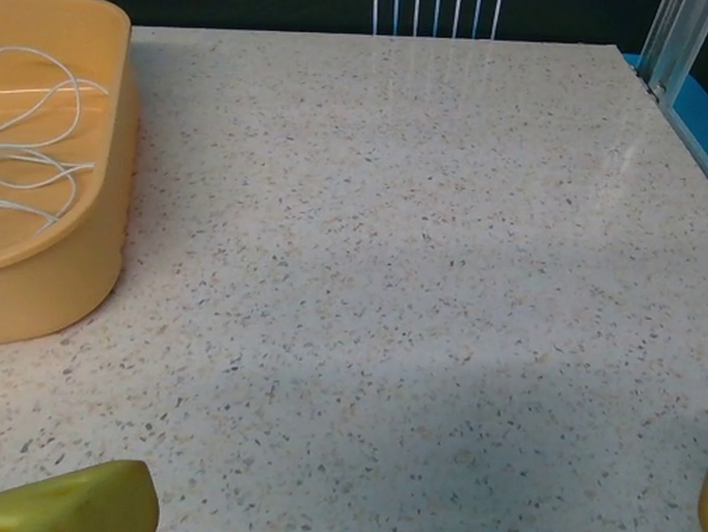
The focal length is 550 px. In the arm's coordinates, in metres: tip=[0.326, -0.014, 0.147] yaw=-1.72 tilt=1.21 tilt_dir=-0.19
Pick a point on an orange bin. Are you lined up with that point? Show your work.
Orange bin: pixel (52, 280)
Spot straight below the gripper: below the image
Error right in the image ≈ -0.149 m
Error up in the image ≈ 0.120 m
Image right, in the arm's axes = (cos(yaw), sin(yaw)) = (cos(-1.72), sin(-1.72)) = (-0.149, -0.989)
Image up, in the arm's axes = (-sin(yaw), cos(yaw)) = (0.989, -0.149)
Move = error right × image right + error up × image up = -0.149 × (-0.149, -0.989) + 0.120 × (0.989, -0.149) = (0.141, 0.129) m
Target = tip + move = (0.326, -0.014) + (0.141, 0.129) = (0.467, 0.115) m
Distance to move = √(0.141² + 0.129²) = 0.191 m
Lined up (within 0.02 m)? 0.191 ≥ 0.02, so no
